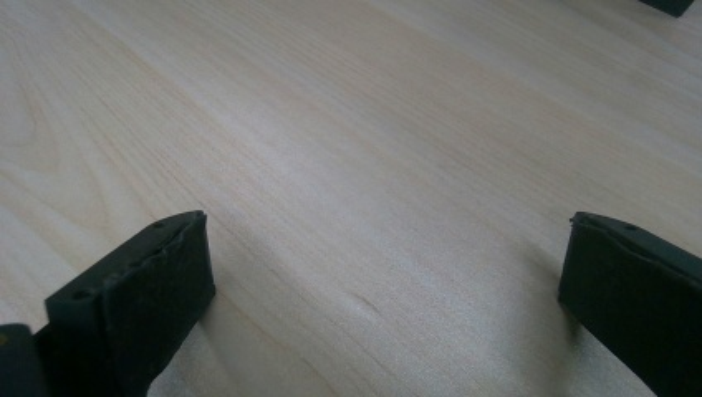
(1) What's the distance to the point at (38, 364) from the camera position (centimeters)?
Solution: 5 centimeters.
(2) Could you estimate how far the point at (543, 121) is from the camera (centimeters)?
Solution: 12 centimeters.
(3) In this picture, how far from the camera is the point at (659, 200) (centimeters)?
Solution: 11 centimeters.
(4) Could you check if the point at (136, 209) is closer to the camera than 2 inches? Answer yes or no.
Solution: No.
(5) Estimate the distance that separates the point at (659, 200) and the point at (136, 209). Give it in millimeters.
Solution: 160 millimeters.
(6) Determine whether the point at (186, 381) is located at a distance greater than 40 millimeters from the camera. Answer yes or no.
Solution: Yes.
